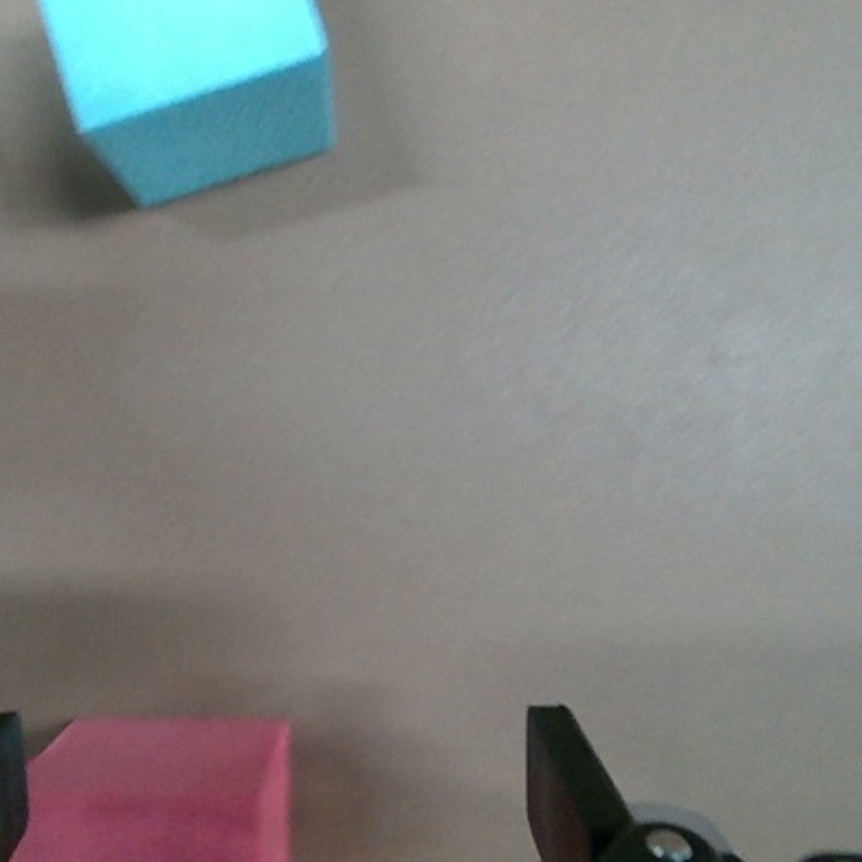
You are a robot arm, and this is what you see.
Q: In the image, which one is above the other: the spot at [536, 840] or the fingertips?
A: The fingertips.
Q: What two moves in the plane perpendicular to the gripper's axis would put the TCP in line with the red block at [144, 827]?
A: 2.9 cm left and 2.8 cm down.
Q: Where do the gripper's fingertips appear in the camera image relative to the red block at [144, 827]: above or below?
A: Above.
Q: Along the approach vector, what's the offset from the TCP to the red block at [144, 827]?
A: Approximately 1.0 cm.
